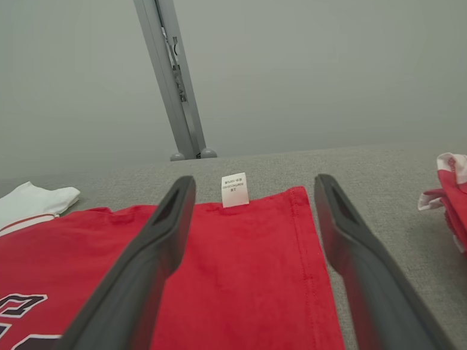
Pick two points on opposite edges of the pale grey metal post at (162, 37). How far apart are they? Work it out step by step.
True size ≈ 7.8 cm
Endpoints: (145, 42), (180, 33)
Apparent size = √((180 − 145)² + (42 − 33)²) = 36 px
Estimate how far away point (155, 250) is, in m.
0.076
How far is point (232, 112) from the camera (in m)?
0.693
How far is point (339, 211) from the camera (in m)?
0.088
